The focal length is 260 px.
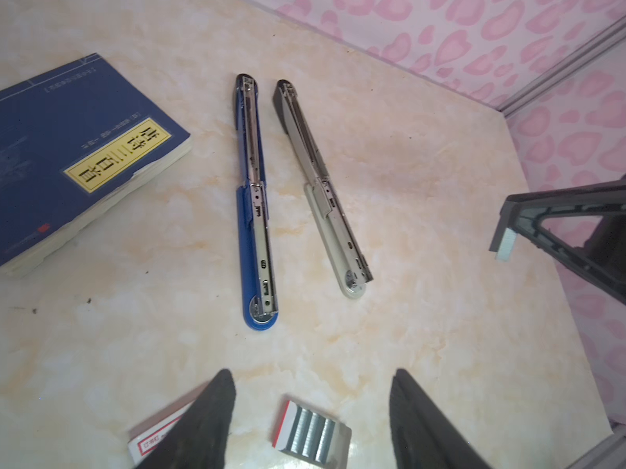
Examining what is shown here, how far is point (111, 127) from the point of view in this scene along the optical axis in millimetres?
256

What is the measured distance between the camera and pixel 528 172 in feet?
2.324

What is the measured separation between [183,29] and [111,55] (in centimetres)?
9.9

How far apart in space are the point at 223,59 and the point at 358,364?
412mm

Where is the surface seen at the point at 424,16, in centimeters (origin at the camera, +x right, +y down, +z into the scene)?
(21.1, -38.5, 49.8)

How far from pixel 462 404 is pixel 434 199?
0.302 m

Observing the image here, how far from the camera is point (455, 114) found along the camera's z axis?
1.967 ft

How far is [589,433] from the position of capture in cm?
47.9

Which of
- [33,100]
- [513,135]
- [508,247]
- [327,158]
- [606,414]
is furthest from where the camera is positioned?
[513,135]

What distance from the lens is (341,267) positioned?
0.340 m

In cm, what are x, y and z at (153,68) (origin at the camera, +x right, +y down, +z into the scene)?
(-18.8, -18.4, 30.9)

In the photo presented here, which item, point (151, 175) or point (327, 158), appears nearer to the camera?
point (151, 175)

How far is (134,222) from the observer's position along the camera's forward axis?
25.5 cm

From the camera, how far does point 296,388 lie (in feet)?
0.911

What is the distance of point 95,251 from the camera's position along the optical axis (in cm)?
23.4

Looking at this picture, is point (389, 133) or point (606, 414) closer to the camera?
point (389, 133)

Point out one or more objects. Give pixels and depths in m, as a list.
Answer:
- dark blue book (47, 162): 0.226 m
- silvery staple strip (505, 243): 0.177 m
- blue stapler (256, 203): 0.290 m
- grey stapler (323, 190): 0.336 m

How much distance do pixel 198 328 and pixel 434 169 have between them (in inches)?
18.33
